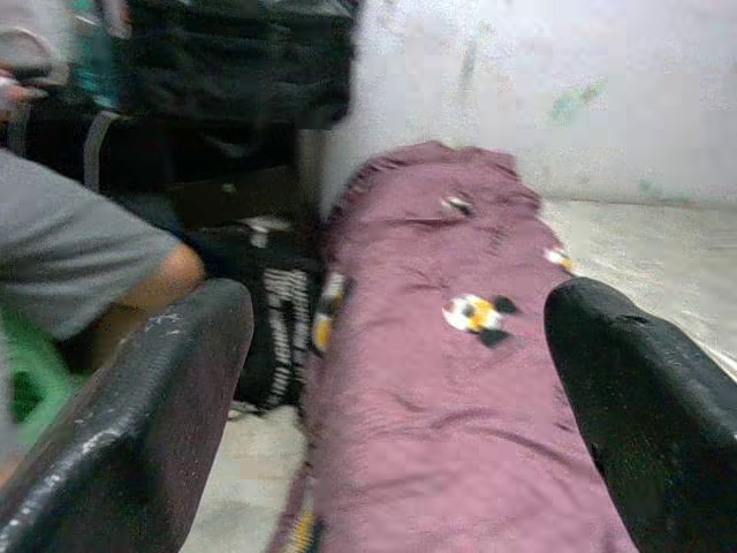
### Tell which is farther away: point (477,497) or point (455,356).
point (455,356)

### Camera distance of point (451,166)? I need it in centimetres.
129.0

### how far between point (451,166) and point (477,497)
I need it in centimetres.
96.3

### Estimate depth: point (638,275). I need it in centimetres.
100.7

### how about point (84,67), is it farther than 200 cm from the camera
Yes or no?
no

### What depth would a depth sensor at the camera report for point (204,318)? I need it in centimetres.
7.8

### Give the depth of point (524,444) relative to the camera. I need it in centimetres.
56.1

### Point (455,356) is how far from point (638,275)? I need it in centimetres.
54.9

